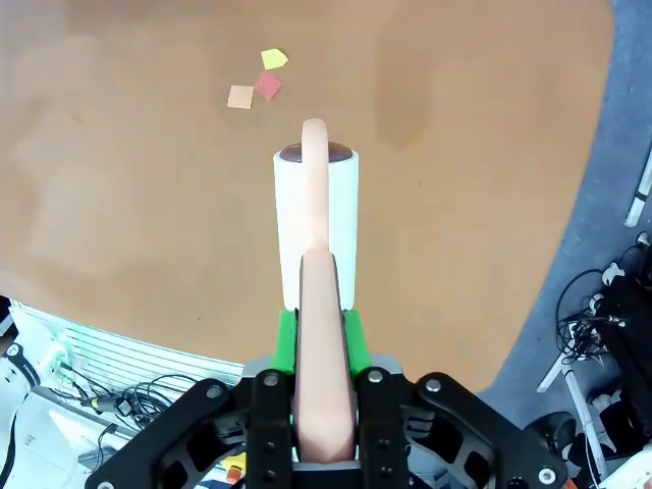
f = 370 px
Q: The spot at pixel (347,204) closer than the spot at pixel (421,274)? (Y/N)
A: Y.
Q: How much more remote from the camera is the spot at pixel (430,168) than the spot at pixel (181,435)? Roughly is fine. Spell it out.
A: Twenty-nine centimetres.
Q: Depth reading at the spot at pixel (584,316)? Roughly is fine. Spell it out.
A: One hundred thirty-eight centimetres.
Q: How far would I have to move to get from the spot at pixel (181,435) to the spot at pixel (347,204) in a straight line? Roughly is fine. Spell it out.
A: Fifteen centimetres.
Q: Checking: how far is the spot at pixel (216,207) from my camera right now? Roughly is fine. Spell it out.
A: Forty-three centimetres.
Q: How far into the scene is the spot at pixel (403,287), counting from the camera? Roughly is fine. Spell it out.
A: Forty-six centimetres.
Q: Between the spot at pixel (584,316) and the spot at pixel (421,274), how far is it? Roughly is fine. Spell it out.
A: One hundred forty-four centimetres.
